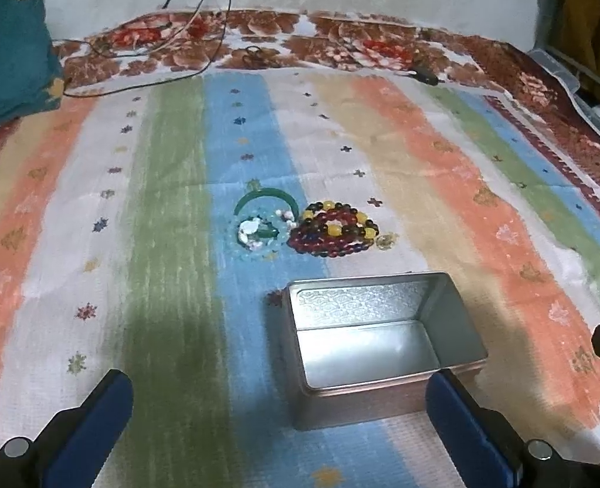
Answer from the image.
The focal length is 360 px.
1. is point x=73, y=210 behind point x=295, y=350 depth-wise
yes
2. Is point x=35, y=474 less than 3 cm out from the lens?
no
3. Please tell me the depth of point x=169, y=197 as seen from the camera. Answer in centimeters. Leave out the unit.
42.0
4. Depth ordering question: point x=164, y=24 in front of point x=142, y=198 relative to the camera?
no
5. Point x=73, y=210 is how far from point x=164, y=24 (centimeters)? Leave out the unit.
74.4
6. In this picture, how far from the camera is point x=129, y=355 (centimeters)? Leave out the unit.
26.6
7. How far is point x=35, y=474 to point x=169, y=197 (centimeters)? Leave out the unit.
40.0
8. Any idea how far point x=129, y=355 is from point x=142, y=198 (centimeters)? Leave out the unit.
21.6
